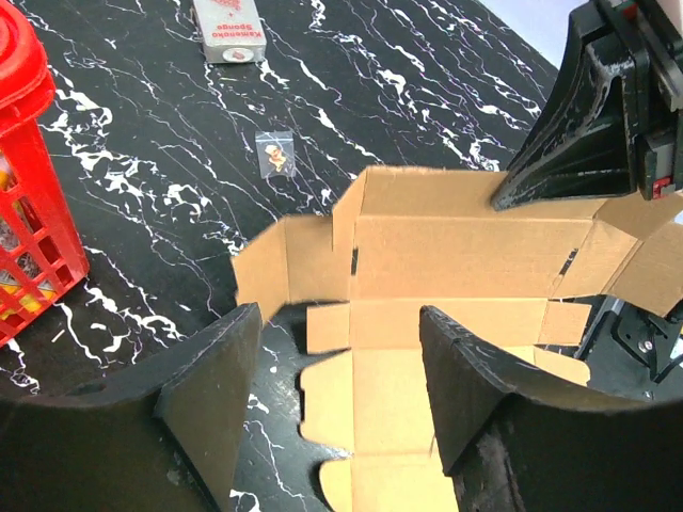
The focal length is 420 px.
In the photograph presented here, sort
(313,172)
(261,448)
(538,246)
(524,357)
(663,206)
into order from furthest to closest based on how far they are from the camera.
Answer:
(313,172), (524,357), (261,448), (538,246), (663,206)

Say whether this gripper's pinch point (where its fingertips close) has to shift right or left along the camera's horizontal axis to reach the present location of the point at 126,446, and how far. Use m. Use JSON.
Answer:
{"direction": "left", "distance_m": 0.029}

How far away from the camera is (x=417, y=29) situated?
1.939 ft

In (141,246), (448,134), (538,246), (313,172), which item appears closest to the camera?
(538,246)

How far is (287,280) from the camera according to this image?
1.107 ft

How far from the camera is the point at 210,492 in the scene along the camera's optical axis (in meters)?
0.097

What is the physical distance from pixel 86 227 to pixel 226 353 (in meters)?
0.334

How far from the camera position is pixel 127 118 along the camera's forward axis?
0.420 m

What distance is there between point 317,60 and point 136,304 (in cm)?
36.2

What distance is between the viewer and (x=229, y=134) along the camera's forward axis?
1.459 feet

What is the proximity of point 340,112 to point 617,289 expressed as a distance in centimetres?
34.4

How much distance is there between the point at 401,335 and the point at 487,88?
0.397 meters

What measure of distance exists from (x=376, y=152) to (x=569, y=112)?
0.958ft

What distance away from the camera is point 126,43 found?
45.3 centimetres

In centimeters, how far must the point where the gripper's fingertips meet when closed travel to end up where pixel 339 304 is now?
22.1

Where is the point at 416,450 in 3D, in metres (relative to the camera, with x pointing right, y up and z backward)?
(0.065, -0.170, -0.368)

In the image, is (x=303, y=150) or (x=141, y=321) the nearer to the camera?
(x=141, y=321)

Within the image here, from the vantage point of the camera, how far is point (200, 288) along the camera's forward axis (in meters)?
0.377

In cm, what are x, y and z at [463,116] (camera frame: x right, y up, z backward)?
(16.0, 19.0, -54.9)

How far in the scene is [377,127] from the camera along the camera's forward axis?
0.503 metres

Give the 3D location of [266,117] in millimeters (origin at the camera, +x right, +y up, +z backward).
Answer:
(-86, 159, -465)

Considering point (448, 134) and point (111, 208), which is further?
point (448, 134)

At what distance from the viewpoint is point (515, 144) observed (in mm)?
556

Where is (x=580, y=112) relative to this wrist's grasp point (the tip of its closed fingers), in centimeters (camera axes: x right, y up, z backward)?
(11.8, 9.1, -5.2)

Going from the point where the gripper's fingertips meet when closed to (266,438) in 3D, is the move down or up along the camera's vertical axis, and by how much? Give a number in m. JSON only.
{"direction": "down", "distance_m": 0.130}

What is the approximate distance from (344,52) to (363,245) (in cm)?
34.1
